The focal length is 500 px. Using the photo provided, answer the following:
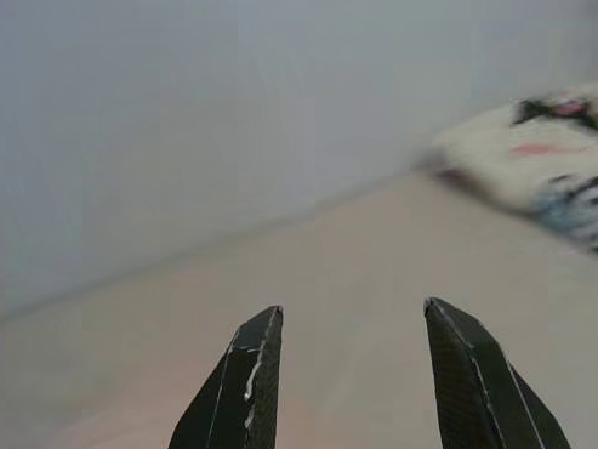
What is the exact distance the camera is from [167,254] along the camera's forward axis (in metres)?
0.941

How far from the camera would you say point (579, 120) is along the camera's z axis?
0.968m

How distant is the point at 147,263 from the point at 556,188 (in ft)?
2.388

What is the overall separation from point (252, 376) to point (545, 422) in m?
0.047

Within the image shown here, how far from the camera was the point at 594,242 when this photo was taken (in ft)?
2.417

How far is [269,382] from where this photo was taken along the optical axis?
9.5cm

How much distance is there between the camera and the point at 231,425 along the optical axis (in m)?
0.075

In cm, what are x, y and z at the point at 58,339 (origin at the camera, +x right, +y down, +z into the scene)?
(-38.8, 18.6, 80.9)

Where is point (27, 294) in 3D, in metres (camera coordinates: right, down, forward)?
(-0.475, 0.122, 0.879)

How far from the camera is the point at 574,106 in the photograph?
3.241 ft

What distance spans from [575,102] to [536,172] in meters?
0.268

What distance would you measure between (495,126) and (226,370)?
3.263 feet

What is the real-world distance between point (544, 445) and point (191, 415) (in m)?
0.053

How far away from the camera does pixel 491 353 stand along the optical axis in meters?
0.085

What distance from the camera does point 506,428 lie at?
0.232 ft

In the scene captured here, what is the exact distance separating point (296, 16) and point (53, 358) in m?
0.690

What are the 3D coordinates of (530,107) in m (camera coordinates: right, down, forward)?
(0.475, -0.240, 0.999)

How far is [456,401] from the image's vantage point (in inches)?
3.43
